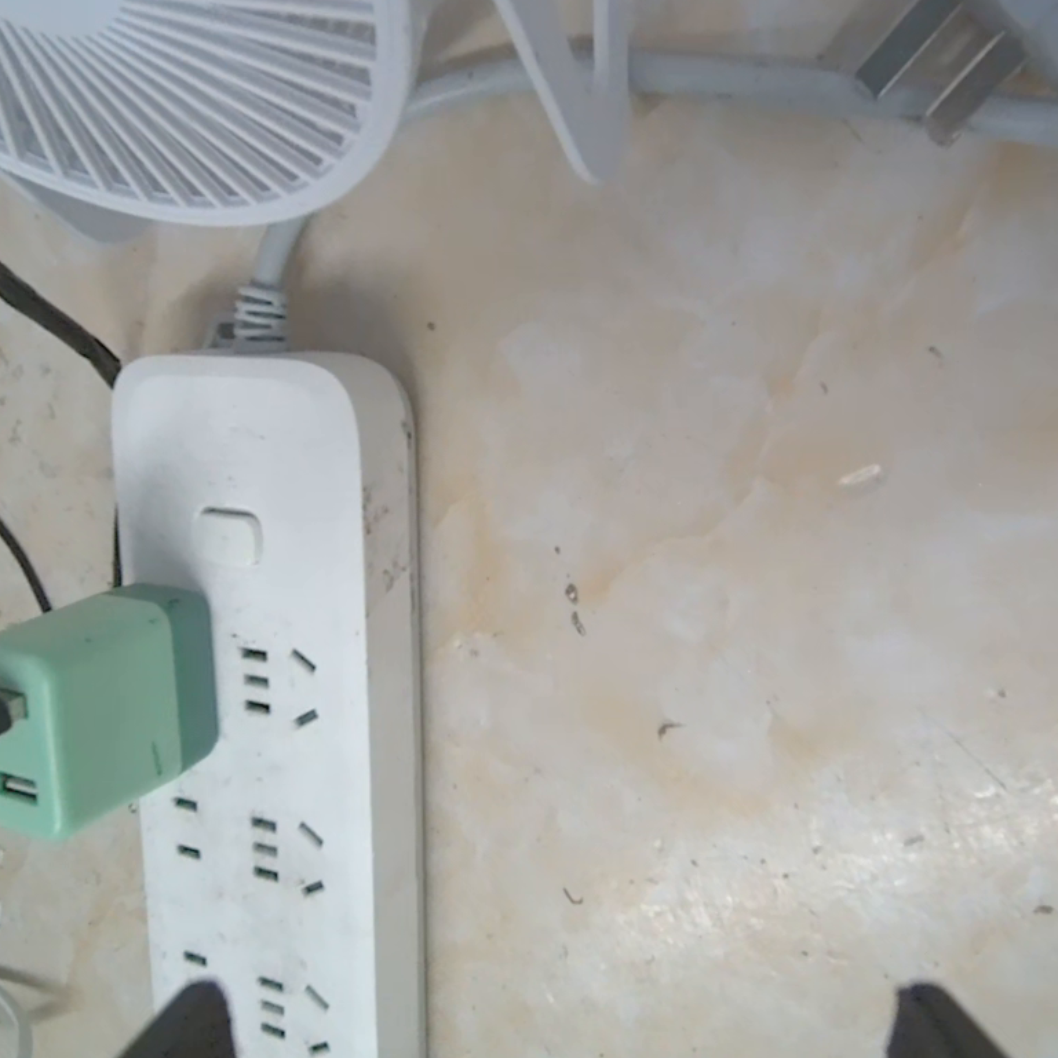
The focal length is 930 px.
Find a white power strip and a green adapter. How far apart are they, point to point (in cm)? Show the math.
White power strip: pixel (263, 451), depth: about 20.9 cm
Green adapter: pixel (98, 670), depth: about 19.3 cm
Difference across the image: about 5.2 cm
Depth difference = 20.9 - 19.3 = 1.6 cm
Total distance = sqrt(difference across the image^2 + depth difference^2) = sqrt(5.2^2 + 1.6^2) = 5.4 cm
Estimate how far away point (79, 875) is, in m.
0.30
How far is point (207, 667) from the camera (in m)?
0.22
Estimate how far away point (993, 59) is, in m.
0.15
